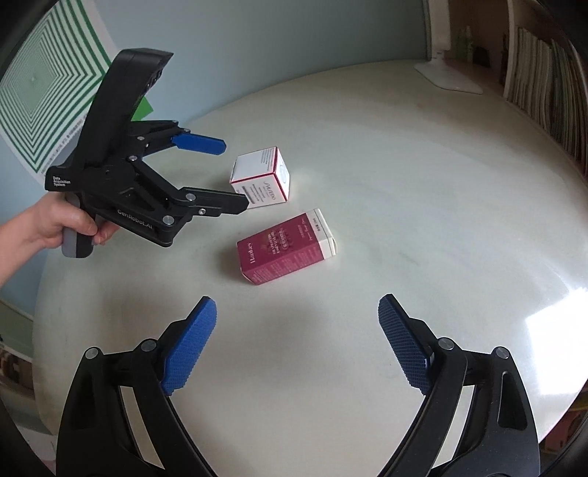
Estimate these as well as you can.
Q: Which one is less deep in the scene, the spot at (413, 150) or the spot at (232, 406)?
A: Closer: the spot at (232, 406)
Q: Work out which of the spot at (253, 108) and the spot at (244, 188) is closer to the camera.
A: It's the spot at (244, 188).
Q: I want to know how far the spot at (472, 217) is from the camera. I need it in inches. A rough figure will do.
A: About 6 inches.
